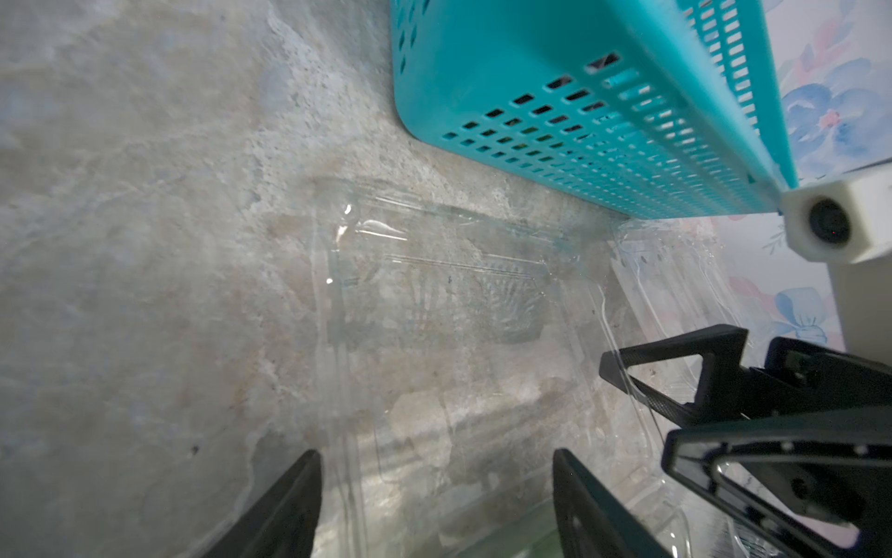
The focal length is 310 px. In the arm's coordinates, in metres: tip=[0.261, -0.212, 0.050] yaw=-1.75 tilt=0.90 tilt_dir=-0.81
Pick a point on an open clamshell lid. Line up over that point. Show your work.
Open clamshell lid: at (435, 300)
Going straight down, the gripper lands at: (383, 437)
Error right in the image: about 0.024 m
Error up in the image: about 0.054 m
Image right, in the arm's axes = (cos(yaw), sin(yaw)) = (cos(-1.75), sin(-1.75)) = (-0.178, -0.984)
Image up, in the arm's axes = (-sin(yaw), cos(yaw)) = (0.984, -0.178)
Move = error right * image right + error up * image up = 0.024 * (-0.178, -0.984) + 0.054 * (0.984, -0.178) = (0.049, -0.033) m
Goal = tip + move = (0.261, -0.212) + (0.049, -0.033) = (0.310, -0.245) m
Distance to move = sqrt(0.049^2 + (-0.033)^2) = 0.059 m
Lined up before the move (within 0.02 m)? 0.059 >= 0.02, so no
